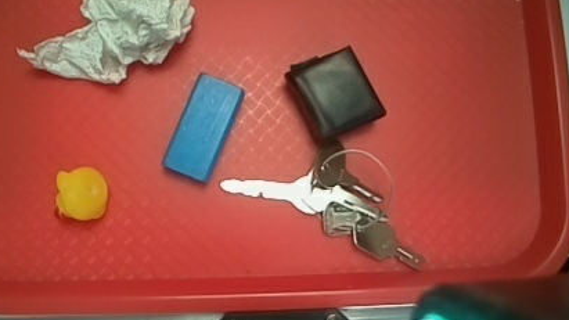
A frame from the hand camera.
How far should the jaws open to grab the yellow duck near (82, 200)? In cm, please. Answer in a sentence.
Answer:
The width across the yellow duck near (82, 200) works out to 3.1 centimeters.
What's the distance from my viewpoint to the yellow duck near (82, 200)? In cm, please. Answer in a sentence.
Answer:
The yellow duck near (82, 200) has a depth from the camera of 29.2 centimeters.
